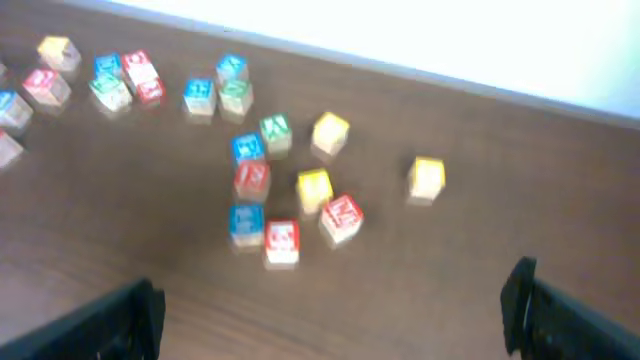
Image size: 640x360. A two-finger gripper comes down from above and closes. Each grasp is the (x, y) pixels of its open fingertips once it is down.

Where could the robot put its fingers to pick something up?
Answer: [[212, 81], [259, 92]]

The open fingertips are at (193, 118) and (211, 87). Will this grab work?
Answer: Yes

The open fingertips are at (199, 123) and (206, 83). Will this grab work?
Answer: Yes

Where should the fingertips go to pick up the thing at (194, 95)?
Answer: [[207, 118], [218, 88]]

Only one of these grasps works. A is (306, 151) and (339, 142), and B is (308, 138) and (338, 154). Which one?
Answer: B

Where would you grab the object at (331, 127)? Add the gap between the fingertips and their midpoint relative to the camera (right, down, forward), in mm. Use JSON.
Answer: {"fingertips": [[312, 129], [347, 151]], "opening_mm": 54, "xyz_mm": [15, -48, 400]}

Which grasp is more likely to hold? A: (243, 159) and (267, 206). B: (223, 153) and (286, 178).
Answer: B

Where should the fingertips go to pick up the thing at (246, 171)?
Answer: [[228, 174], [277, 169]]

